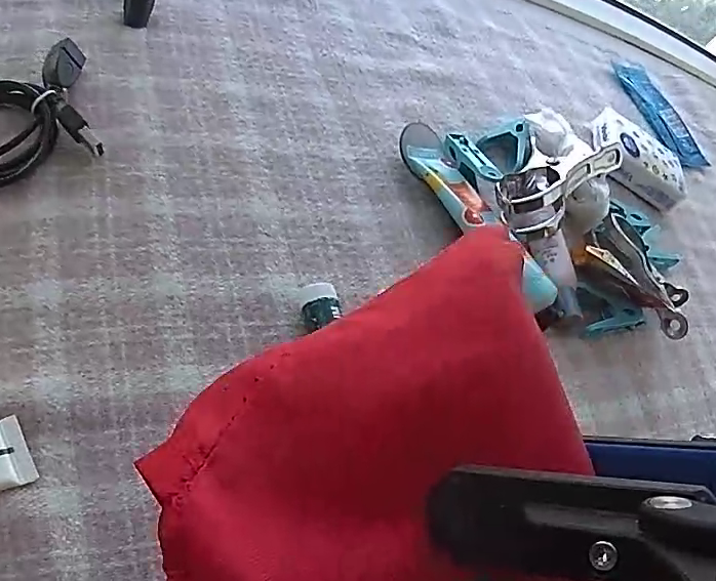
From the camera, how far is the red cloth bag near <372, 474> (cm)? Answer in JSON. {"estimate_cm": 11.1}
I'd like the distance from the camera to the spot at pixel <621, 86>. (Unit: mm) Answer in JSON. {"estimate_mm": 537}
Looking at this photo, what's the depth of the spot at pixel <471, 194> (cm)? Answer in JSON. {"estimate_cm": 32.4}
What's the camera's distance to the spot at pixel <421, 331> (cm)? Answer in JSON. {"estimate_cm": 12.7}
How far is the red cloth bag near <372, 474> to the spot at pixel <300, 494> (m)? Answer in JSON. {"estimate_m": 0.014}
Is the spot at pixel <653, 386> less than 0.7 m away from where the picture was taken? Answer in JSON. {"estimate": true}
